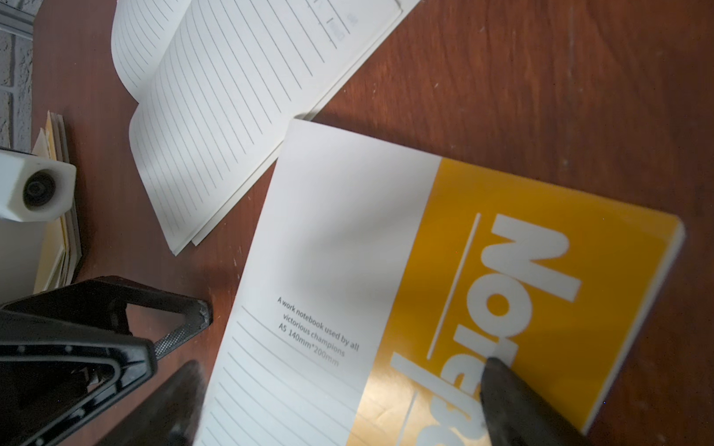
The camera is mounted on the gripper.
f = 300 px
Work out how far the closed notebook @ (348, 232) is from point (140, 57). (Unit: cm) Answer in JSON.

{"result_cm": 23.9}

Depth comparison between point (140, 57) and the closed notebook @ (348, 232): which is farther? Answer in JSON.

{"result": "point (140, 57)"}

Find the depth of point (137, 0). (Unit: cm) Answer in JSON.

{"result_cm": 23.3}

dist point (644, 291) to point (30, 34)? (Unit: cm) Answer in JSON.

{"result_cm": 94.4}

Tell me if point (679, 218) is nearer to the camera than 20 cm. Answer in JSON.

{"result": true}

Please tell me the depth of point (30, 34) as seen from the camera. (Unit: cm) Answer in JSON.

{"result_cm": 55.4}

